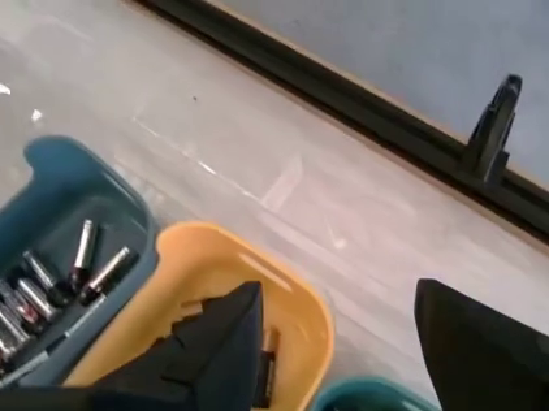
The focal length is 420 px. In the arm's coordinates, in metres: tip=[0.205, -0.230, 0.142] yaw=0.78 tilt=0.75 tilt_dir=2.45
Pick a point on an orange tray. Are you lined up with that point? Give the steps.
Orange tray: at (211, 260)
Where the gripper would land, going straight down: (341, 358)
Offset right in the picture ≈ -0.072 m
Offset up in the picture ≈ 0.051 m
Picture right, in the arm's axes = (cos(yaw), sin(yaw)) = (cos(0.78), sin(0.78)) = (0.711, 0.703)
Picture up, in the arm's axes = (-sin(yaw), cos(yaw)) = (-0.703, 0.711)
Move = offset right · picture right + offset up · picture up = -0.072 · (0.711, 0.703) + 0.051 · (-0.703, 0.711) = (-0.087, -0.014) m
Goal = tip + move = (0.205, -0.230) + (-0.087, -0.014) = (0.118, -0.244) m
Distance to move = √((-0.087)² + (-0.014)²) = 0.088 m
Lined up (within 0.02 m)? 0.088 ≥ 0.02, so no
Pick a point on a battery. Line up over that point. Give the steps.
Battery: at (107, 277)
Where the gripper would land, going straight down: (341, 358)
Offset right in the picture ≈ -0.139 m
Offset up in the picture ≈ 0.046 m
Picture right, in the arm's axes = (cos(yaw), sin(yaw)) = (cos(0.78), sin(0.78)) = (0.711, 0.703)
Picture up, in the arm's axes = (-sin(yaw), cos(yaw)) = (-0.703, 0.711)
Move = offset right · picture right + offset up · picture up = -0.139 · (0.711, 0.703) + 0.046 · (-0.703, 0.711) = (-0.131, -0.065) m
Goal = tip + move = (0.205, -0.230) + (-0.131, -0.065) = (0.074, -0.295) m
Distance to move = √((-0.131)² + (-0.065)²) = 0.146 m
Lined up before the move (within 0.02 m)? 0.146 ≥ 0.02, so no
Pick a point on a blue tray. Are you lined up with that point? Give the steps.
Blue tray: at (77, 190)
Where the gripper would land, going straight down: (341, 358)
Offset right in the picture ≈ -0.162 m
Offset up in the picture ≈ 0.099 m
Picture right, in the arm's axes = (cos(yaw), sin(yaw)) = (cos(0.78), sin(0.78)) = (0.711, 0.703)
Picture up, in the arm's axes = (-sin(yaw), cos(yaw)) = (-0.703, 0.711)
Move = offset right · picture right + offset up · picture up = -0.162 · (0.711, 0.703) + 0.099 · (-0.703, 0.711) = (-0.185, -0.043) m
Goal = tip + move = (0.205, -0.230) + (-0.185, -0.043) = (0.020, -0.273) m
Distance to move = √((-0.185)² + (-0.043)²) = 0.190 m
Lined up (within 0.02 m)? 0.190 ≥ 0.02, so no
